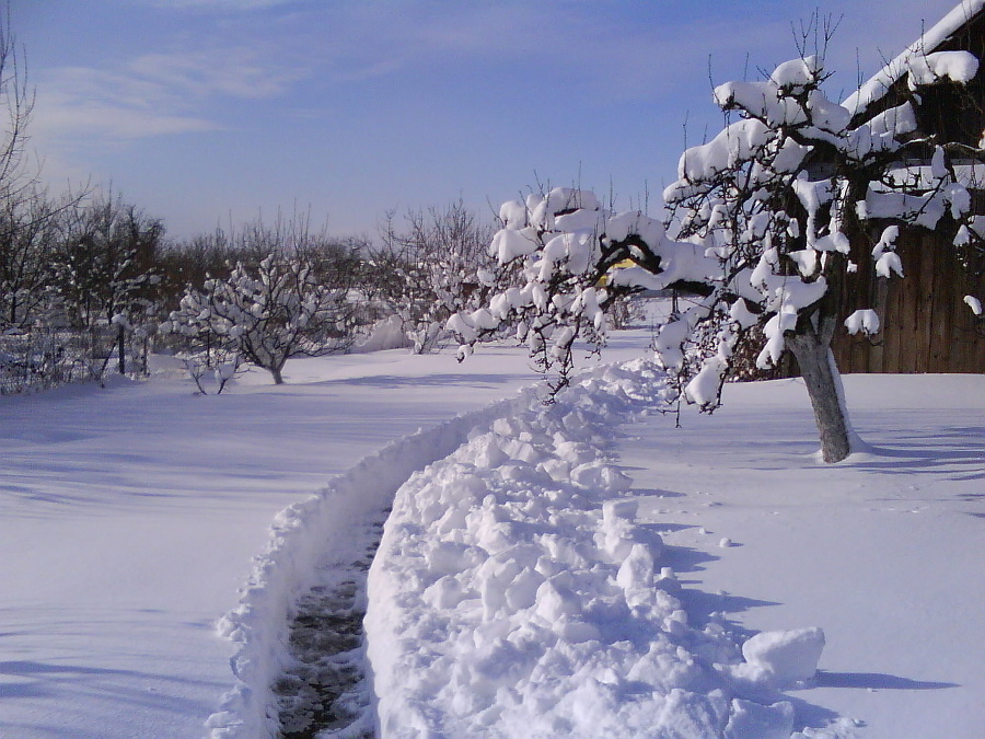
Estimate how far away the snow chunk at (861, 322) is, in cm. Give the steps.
Opposite edges: (843, 322), (880, 322)
Real span ≈ 27.8 cm
Apparent span = 880 - 843 = 37 px
Focal length ≈ 760 px
Distance from the camera = focal length * real span / apparent span = 760 * 27.8 / 37 = 571.0 cm
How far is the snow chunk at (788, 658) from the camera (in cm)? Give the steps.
Opposite edges: (742, 654), (825, 644)
Real span ≈ 34.6 cm
Apparent span = sqrt((825 - 742)^2 + (654 - 644)^2) = 84 px
Distance from the camera = focal length * real span / apparent span = 760 * 34.6 / 84 = 313.0 cm
